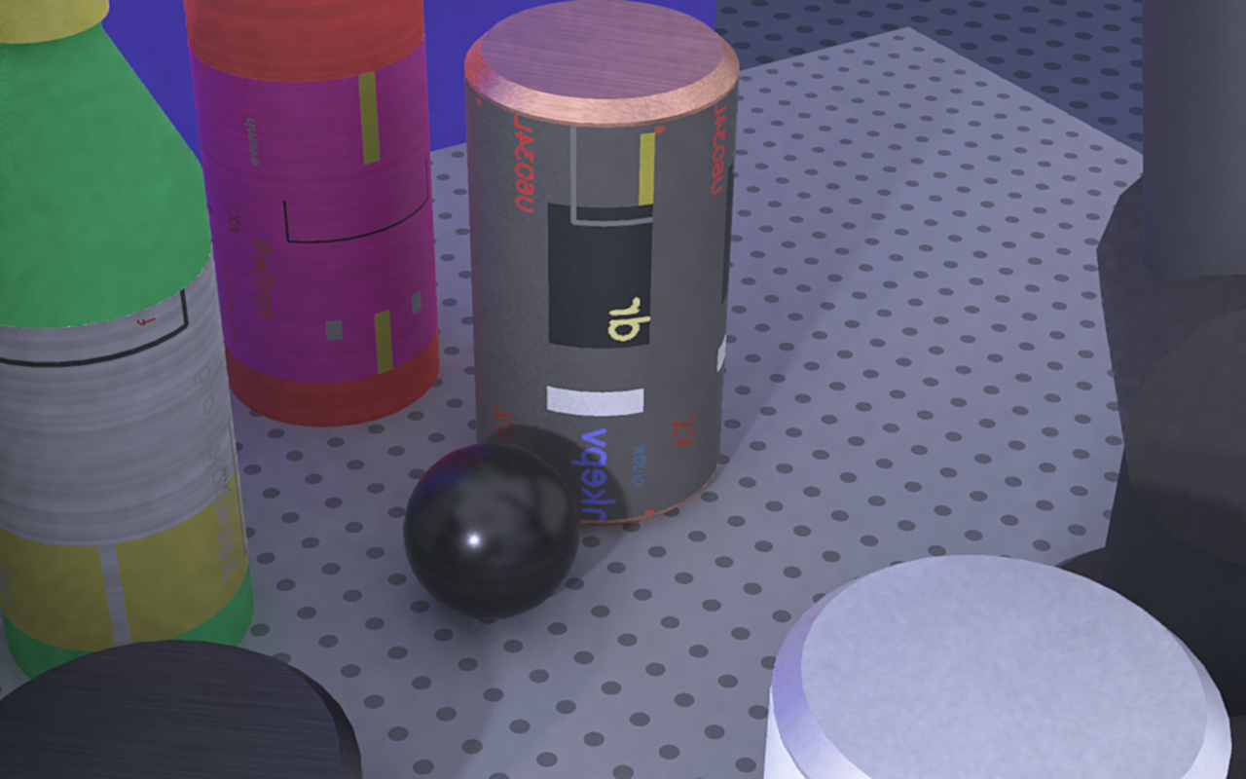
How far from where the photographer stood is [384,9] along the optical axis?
0.49 metres

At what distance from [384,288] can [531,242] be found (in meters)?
0.08

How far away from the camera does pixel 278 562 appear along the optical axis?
0.49m

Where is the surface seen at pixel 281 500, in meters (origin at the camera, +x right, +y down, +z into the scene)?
(-0.090, 0.030, 0.515)

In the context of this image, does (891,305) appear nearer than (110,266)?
No

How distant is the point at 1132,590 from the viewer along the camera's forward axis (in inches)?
15.69

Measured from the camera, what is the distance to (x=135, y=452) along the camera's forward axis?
417 mm

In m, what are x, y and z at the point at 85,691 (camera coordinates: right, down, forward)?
(-0.111, 0.063, 0.403)

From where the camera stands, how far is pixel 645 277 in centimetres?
46.4

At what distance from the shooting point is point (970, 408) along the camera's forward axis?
0.56m

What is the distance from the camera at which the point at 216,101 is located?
497mm

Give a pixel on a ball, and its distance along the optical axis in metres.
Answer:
(491,531), 0.450 metres

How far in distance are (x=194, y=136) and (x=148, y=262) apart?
421 mm

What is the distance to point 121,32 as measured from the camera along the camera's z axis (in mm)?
763

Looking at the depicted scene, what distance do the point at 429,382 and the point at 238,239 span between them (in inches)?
2.89

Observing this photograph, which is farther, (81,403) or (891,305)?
(891,305)

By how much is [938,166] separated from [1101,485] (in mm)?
188

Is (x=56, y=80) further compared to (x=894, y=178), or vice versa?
(x=894, y=178)
